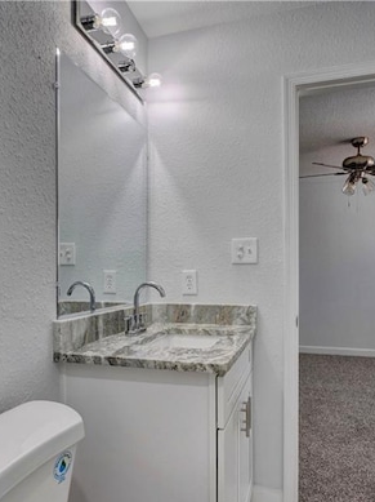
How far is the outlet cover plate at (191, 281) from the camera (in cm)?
190.6
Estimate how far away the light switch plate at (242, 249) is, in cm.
181.5
